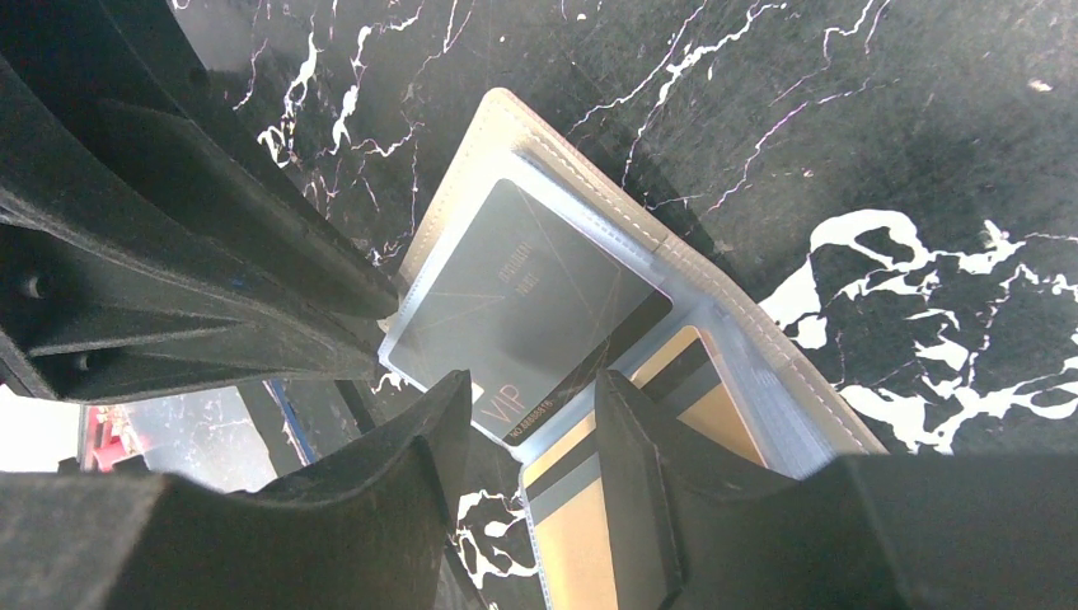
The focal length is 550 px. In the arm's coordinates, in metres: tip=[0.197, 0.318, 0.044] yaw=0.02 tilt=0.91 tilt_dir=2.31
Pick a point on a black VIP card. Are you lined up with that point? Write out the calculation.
Black VIP card: pixel (533, 310)
Going straight down, the gripper lands at: (536, 365)
Offset right in the image ≈ 0.002 m
Offset up in the image ≈ 0.017 m
Image right, in the arm's axes = (cos(yaw), sin(yaw)) = (cos(0.02), sin(0.02)) = (1.000, 0.020)
Image up, in the arm's axes = (-sin(yaw), cos(yaw)) = (-0.020, 1.000)
Move = offset right × image right + offset up × image up = 0.002 × (1.000, 0.020) + 0.017 × (-0.020, 1.000) = (0.002, 0.017) m
Target = tip + move = (0.197, 0.318) + (0.002, 0.017) = (0.199, 0.335) m
Length of the move = √(0.002² + 0.017²) = 0.017 m
Lined up (within 0.02 m)? 0.017 < 0.02, so yes
